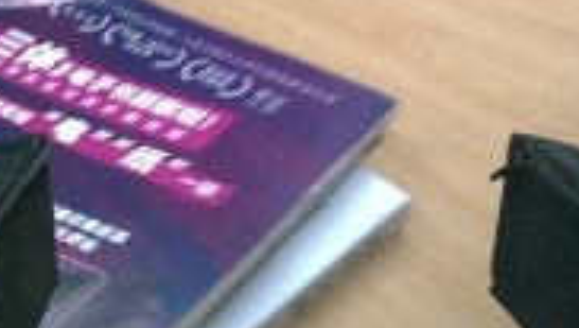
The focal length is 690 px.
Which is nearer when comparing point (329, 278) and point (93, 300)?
point (93, 300)

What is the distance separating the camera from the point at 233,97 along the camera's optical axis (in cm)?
24.7

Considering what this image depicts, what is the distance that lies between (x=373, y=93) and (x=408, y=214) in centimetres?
4.4

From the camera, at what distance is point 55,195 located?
210 millimetres

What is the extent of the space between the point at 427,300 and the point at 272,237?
0.053m

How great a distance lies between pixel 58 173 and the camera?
0.712 feet

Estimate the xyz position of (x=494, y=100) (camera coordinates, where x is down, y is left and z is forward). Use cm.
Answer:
(-2.6, -8.2, 28.8)

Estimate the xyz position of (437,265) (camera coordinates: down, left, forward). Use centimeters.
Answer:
(3.2, -4.6, 22.8)

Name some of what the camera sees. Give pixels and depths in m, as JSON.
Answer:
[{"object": "magazine", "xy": [116, 154], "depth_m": 0.224}]

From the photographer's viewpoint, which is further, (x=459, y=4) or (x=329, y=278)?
(x=459, y=4)

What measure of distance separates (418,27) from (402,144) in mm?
82

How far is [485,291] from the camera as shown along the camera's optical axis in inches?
8.70

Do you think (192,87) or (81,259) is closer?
(81,259)

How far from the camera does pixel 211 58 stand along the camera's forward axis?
26.2 cm

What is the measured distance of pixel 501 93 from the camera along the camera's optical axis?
0.291 m

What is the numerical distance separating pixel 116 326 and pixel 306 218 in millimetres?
70

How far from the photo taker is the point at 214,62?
26.1 cm

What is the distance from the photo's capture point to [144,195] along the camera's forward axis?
0.211 meters
